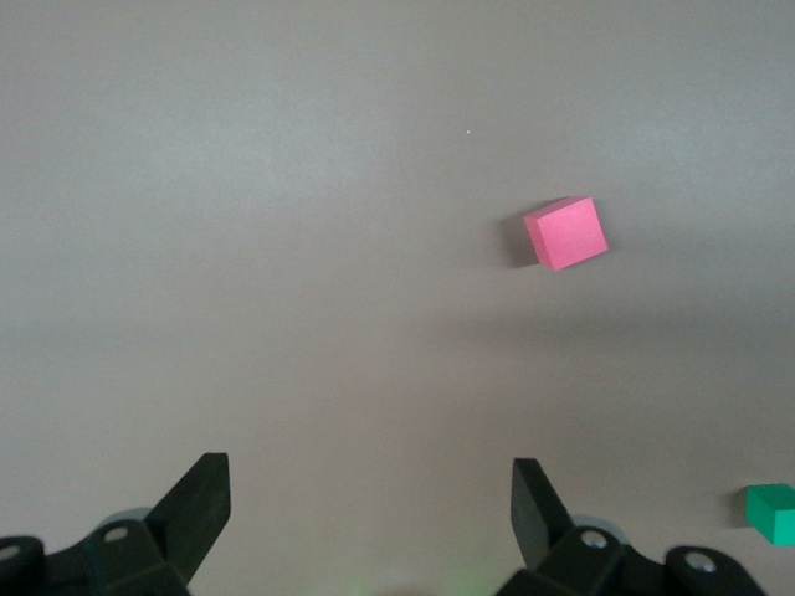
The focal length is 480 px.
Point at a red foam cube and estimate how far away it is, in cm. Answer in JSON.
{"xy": [567, 235], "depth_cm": 49.3}
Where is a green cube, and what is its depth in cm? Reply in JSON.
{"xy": [768, 502], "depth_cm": 58.9}
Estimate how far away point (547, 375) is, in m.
0.590
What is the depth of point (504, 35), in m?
0.507
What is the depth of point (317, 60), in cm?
51.7
